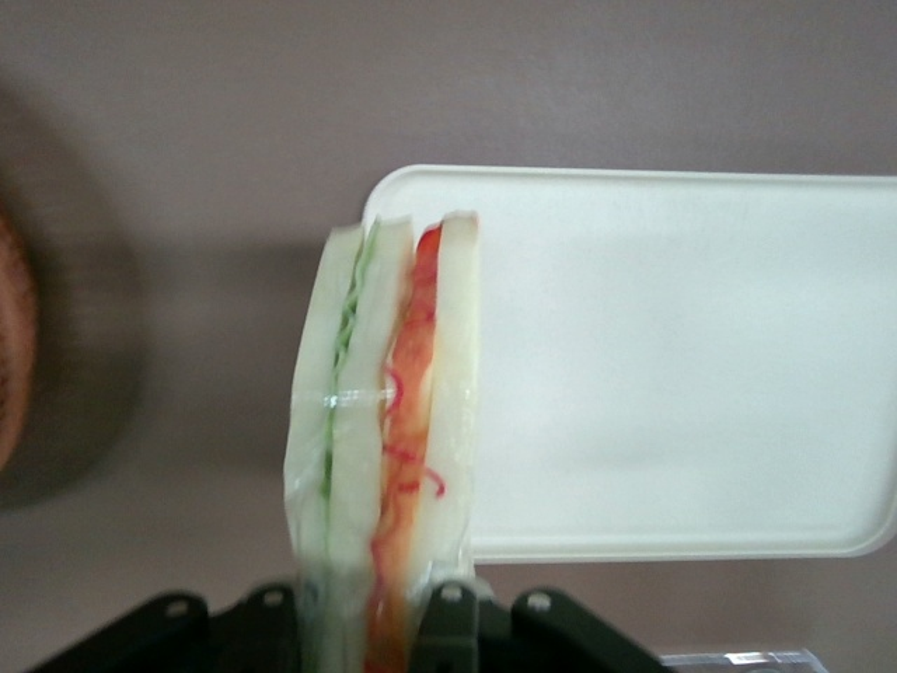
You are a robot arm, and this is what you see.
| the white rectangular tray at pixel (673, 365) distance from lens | 14.1 inches |
